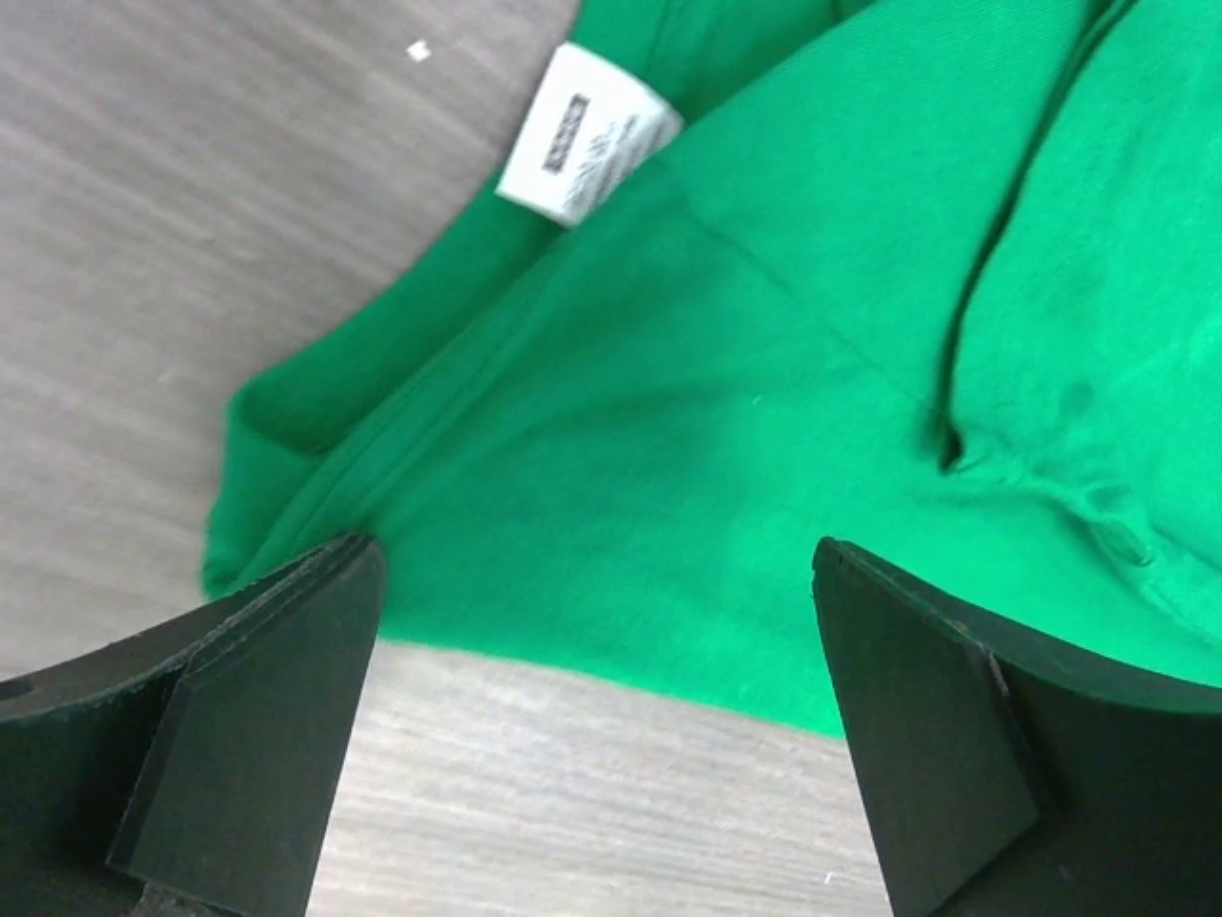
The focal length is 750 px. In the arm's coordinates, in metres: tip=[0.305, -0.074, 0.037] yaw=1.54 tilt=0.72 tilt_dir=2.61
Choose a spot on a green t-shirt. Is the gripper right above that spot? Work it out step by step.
Green t-shirt: at (898, 314)
Spot straight below the gripper: (567, 529)
Gap right in the picture ≈ 0.090 m
Gap up in the picture ≈ 0.044 m
Picture right, in the arm's axes = (cos(yaw), sin(yaw)) = (cos(1.54), sin(1.54)) = (0.031, 1.000)
Picture up, in the arm's axes = (-sin(yaw), cos(yaw)) = (-1.000, 0.031)
Move = gap right * picture right + gap up * picture up = 0.090 * (0.031, 1.000) + 0.044 * (-1.000, 0.031) = (-0.041, 0.091) m
Goal = tip + move = (0.305, -0.074) + (-0.041, 0.091) = (0.264, 0.017) m
Length of the move = sqrt((-0.041)^2 + 0.091^2) = 0.100 m
Lined up (within 0.02 m)? 0.100 >= 0.02, so no
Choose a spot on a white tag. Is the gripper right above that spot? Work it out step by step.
White tag: at (596, 119)
Spot straight below the gripper: (567, 529)
Gap right in the picture ≈ 0.008 m
Gap up in the picture ≈ 0.084 m
Picture right, in the arm's axes = (cos(yaw), sin(yaw)) = (cos(1.54), sin(1.54)) = (0.031, 1.000)
Picture up, in the arm's axes = (-sin(yaw), cos(yaw)) = (-1.000, 0.031)
Move = gap right * picture right + gap up * picture up = 0.008 * (0.031, 1.000) + 0.084 * (-1.000, 0.031) = (-0.084, 0.011) m
Goal = tip + move = (0.305, -0.074) + (-0.084, 0.011) = (0.221, -0.063) m
Length of the move = sqrt((-0.084)^2 + 0.011^2) = 0.085 m
Lined up (within 0.02 m)? 0.085 >= 0.02, so no
